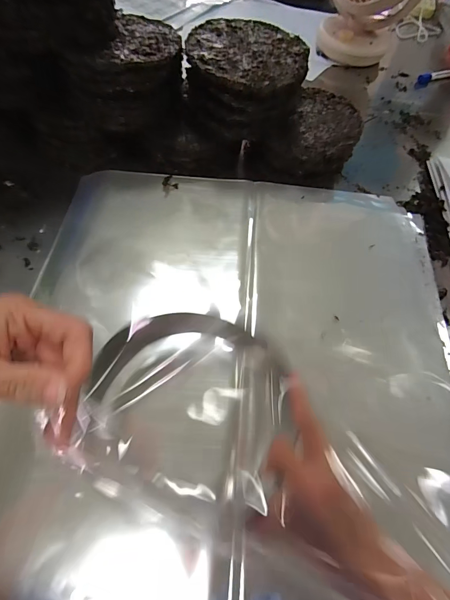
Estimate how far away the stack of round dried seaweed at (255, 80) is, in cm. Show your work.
Edge pixels: (186, 74), (307, 74)
Real size ≈ 20.8 cm
Apparent size = 307 - 186 = 121 px
Focal length ≈ 320 px
Distance from the camera = focal length × real size / apparent size = 320 × 20.8 / 121 = 55.0 cm
